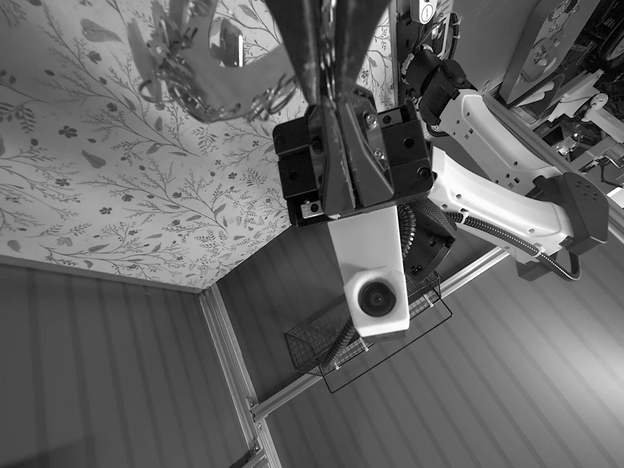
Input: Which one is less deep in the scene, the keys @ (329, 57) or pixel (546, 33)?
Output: The keys @ (329, 57)
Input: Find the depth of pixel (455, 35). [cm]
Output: 52.0 centimetres
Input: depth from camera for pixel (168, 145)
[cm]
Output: 42.4 centimetres
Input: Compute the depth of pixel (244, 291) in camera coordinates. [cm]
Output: 86.6 centimetres
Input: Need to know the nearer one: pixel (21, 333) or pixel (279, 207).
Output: Pixel (21, 333)
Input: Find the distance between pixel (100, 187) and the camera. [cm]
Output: 42.5 centimetres
